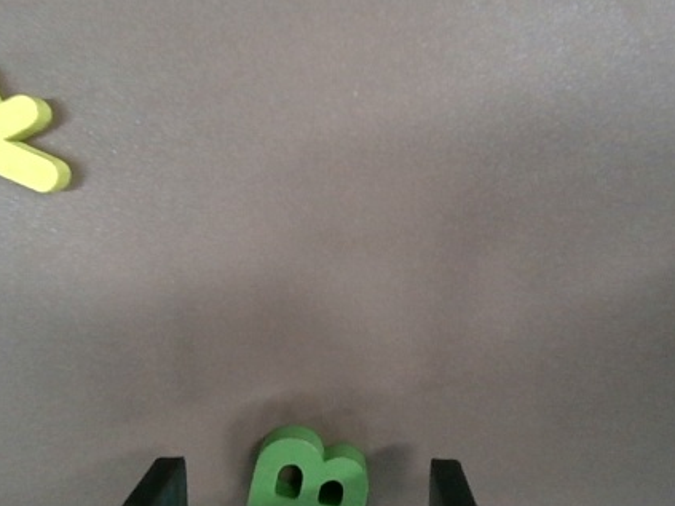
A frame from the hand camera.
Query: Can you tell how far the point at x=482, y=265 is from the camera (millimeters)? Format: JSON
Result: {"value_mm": 164}
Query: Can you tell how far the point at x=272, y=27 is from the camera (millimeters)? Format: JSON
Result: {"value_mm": 155}
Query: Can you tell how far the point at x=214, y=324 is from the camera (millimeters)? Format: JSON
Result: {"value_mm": 165}
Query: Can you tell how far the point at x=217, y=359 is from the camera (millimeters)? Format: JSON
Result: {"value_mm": 166}
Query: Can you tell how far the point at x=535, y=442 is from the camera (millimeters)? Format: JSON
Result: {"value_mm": 171}
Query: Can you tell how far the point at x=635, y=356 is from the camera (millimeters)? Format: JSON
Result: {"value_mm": 168}
